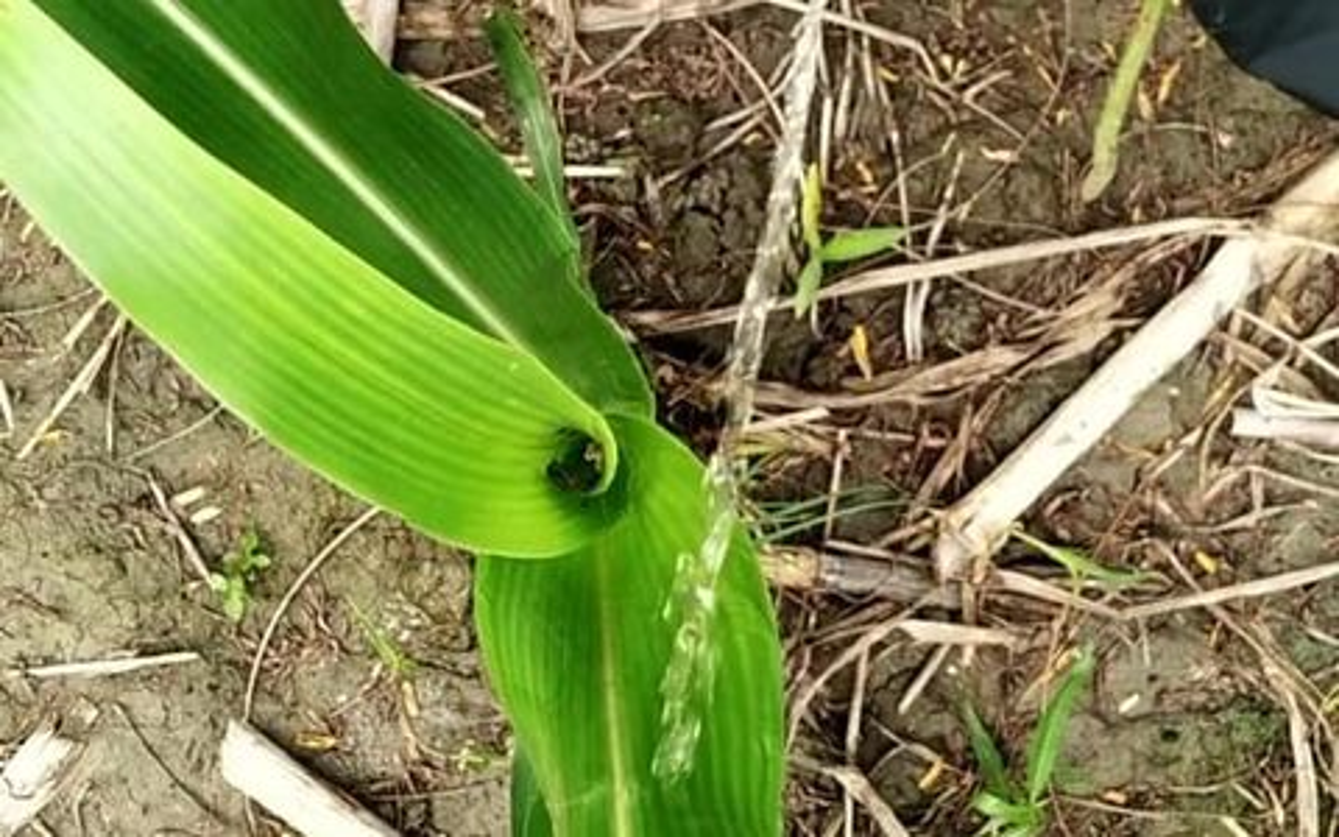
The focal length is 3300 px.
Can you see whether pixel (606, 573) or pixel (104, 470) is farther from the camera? Pixel (104, 470).
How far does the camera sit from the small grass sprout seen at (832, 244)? 984 mm.
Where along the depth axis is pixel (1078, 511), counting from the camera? 999 mm.
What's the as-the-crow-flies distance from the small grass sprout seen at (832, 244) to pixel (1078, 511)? 111 mm.
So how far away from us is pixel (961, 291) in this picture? 999 mm.
